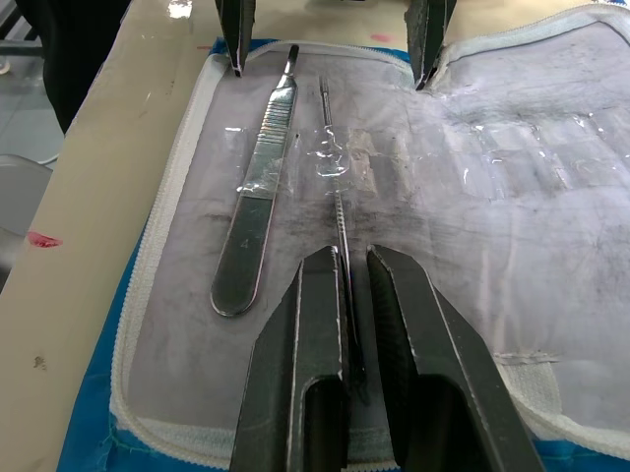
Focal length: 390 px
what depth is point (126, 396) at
Approximately 8.4 centimetres
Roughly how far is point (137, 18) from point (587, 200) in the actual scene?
Approximately 21.1 centimetres
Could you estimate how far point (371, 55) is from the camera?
Approximately 16.2 centimetres
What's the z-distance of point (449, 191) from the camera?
Approximately 11.8 centimetres
